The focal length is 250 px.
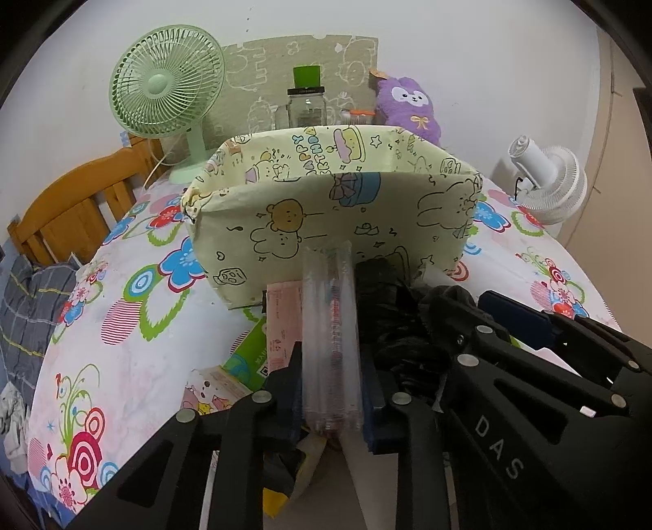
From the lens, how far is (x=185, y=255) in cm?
24.1

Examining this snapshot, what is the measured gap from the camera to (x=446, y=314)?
11.6 cm

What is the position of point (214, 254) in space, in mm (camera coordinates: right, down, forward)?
(-69, -18, 140)

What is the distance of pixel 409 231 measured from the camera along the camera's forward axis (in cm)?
15.6

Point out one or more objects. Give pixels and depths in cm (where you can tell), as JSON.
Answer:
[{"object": "green fan", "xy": [167, 94]}, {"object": "clear plastic pack", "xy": [331, 338]}, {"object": "glass jar", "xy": [306, 104]}, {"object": "fabric bin", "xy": [334, 212], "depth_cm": 13.7}]

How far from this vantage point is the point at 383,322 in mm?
137

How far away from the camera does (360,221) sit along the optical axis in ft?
0.475

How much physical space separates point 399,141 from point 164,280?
11.36 inches

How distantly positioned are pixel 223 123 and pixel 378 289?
0.585m

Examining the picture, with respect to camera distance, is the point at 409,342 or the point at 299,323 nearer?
the point at 409,342

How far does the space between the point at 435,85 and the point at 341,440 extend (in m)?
0.745

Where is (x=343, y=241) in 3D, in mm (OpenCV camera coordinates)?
(9, -27, 154)

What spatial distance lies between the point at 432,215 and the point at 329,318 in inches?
3.84

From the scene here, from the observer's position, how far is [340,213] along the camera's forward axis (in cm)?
13.8

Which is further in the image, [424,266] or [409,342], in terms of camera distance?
[424,266]

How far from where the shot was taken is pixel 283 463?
0.082 m

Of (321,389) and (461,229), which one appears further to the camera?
(461,229)

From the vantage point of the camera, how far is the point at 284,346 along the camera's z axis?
0.132 metres
